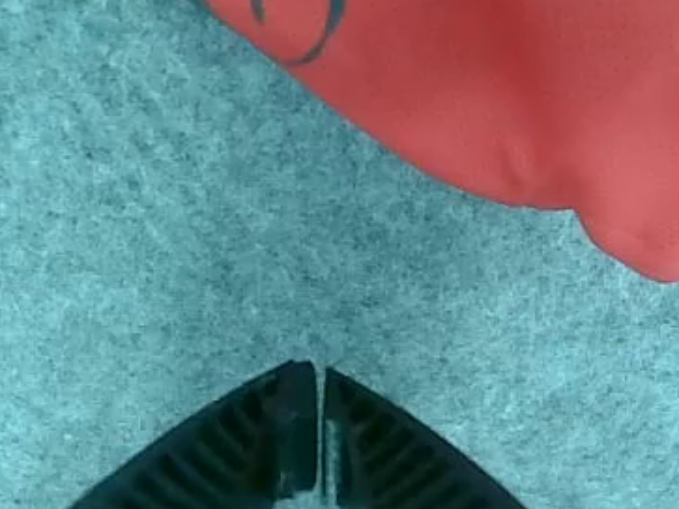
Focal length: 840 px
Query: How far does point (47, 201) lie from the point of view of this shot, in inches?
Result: 8.7
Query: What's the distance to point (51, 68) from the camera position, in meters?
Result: 0.206
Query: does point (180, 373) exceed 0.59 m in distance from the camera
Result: No.
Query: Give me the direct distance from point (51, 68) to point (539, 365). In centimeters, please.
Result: 14.7
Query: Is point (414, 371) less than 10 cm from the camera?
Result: No.
